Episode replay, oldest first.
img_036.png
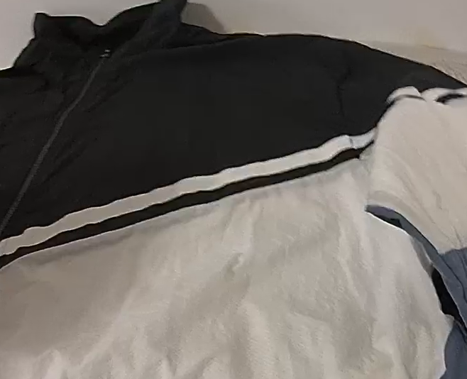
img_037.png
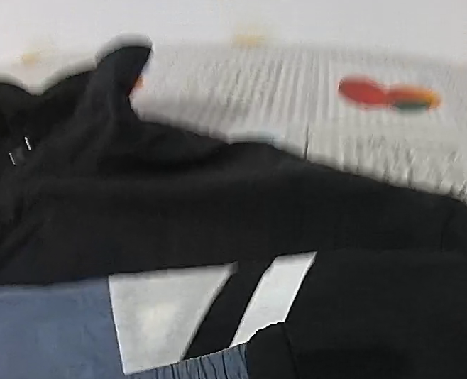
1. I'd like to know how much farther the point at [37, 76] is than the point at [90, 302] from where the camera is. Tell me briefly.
Roughly 7.9 inches farther from the camera.
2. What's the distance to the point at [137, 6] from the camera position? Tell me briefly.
Close to 14.4 inches.
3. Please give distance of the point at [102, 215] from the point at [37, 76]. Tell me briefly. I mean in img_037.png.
About 9.4 inches.
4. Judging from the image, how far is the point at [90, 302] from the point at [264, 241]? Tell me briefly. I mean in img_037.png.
approx 3.2 inches
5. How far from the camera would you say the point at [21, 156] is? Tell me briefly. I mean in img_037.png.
Maybe 10.1 inches.
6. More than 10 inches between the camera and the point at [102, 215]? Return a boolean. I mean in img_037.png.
False
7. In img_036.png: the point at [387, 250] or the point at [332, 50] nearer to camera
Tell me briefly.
It's the point at [387, 250].
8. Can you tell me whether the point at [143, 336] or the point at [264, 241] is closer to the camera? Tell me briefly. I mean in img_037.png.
Looks like the point at [143, 336].
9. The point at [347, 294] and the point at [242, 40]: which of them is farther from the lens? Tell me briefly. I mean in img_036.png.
My answer is the point at [242, 40].
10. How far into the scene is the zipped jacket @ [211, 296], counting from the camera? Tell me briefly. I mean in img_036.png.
Roughly 8.7 inches.
